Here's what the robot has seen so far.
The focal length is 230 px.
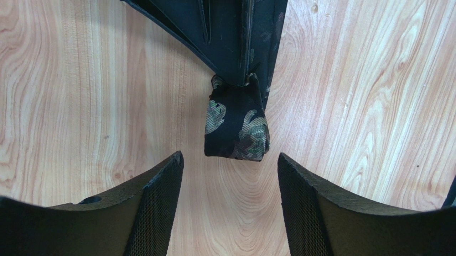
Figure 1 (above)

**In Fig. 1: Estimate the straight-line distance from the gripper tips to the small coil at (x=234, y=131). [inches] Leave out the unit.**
1.1

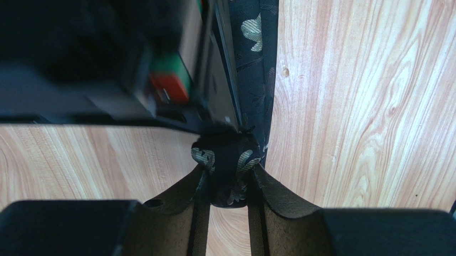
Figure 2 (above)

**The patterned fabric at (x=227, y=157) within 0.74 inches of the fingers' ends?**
Nope

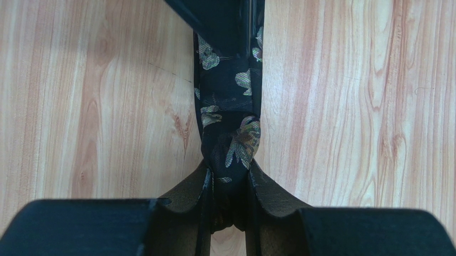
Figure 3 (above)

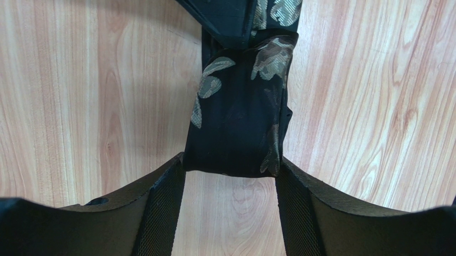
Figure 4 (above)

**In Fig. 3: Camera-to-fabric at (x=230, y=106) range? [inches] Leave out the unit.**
5.8

